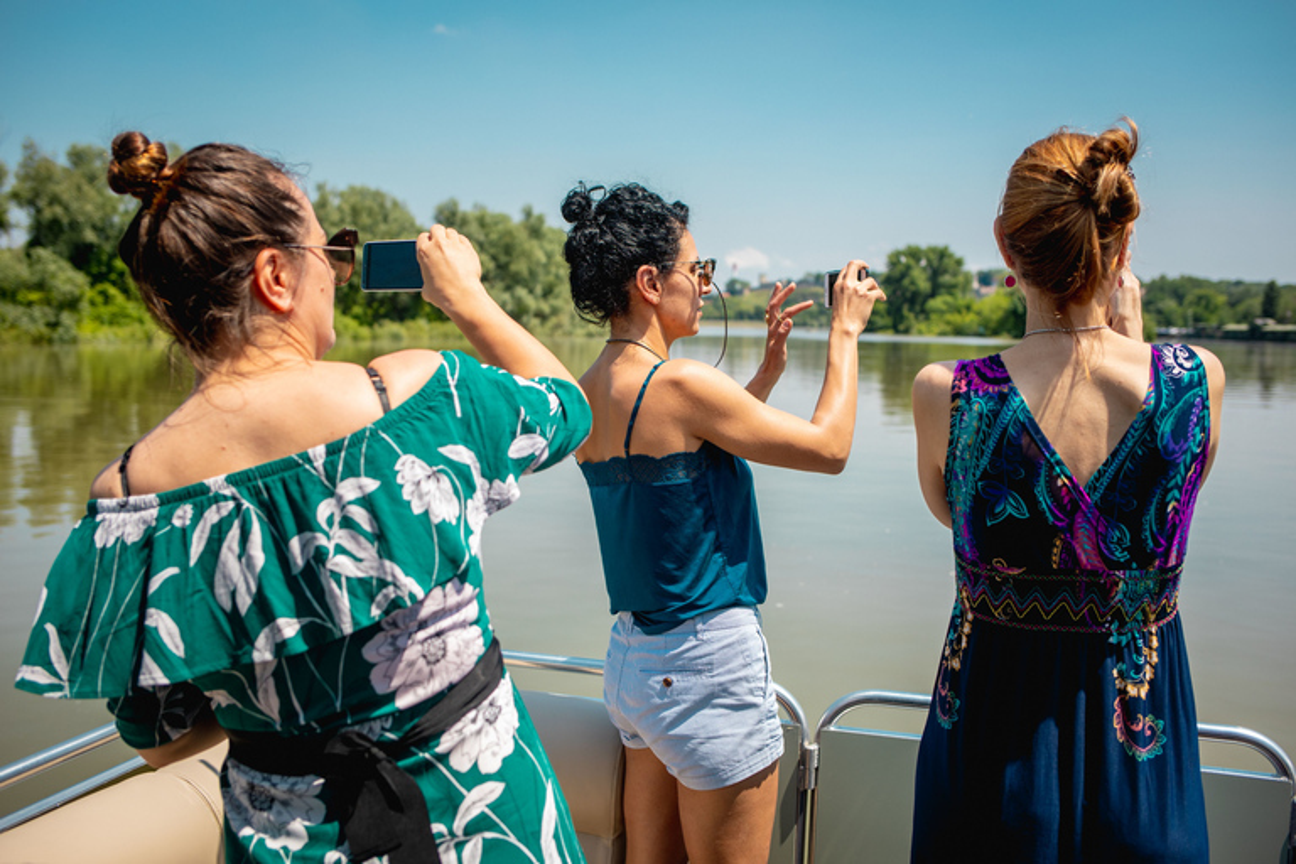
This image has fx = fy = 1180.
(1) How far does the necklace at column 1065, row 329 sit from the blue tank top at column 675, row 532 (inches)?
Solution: 24.1 inches or so.
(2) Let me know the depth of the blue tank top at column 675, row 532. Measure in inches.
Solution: It's about 68.9 inches away.
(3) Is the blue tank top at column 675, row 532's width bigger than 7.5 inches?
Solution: yes
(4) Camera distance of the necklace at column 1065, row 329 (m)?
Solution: Close to 1.522 metres.
